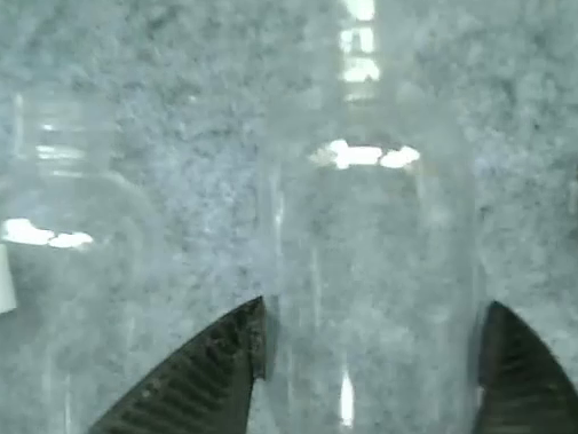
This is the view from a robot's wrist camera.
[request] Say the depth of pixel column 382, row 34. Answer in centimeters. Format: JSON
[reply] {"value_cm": 11.7}
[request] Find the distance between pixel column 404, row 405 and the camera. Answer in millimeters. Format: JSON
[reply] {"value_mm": 122}
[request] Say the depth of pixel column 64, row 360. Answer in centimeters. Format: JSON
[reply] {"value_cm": 13.7}
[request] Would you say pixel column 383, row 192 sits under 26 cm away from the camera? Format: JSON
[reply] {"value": true}
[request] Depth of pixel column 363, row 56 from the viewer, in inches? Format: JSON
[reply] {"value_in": 4.6}
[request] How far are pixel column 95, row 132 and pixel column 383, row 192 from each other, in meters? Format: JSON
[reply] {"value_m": 0.072}
